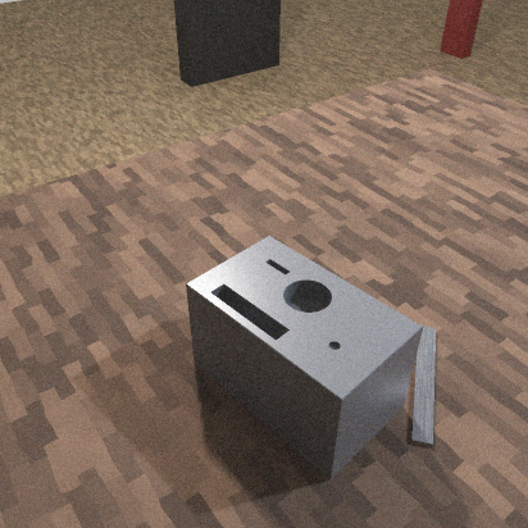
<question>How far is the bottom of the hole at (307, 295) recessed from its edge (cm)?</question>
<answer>1.6 cm</answer>
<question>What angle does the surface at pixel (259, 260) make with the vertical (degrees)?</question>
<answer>89 deg</answer>
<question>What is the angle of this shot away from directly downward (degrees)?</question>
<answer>51 deg</answer>
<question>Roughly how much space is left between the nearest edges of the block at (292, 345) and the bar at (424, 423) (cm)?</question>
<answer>0.6 cm</answer>
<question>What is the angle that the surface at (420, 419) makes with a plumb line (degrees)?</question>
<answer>90 deg</answer>
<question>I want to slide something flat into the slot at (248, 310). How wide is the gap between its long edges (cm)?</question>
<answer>1.2 cm</answer>
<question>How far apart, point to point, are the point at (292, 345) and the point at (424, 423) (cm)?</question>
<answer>11.4 cm</answer>
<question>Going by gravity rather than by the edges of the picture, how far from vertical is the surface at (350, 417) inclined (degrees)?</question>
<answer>0 deg</answer>
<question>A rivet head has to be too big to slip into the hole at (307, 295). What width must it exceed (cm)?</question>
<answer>3.0 cm</answer>
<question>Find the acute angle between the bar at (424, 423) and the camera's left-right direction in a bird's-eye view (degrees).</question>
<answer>76 deg</answer>
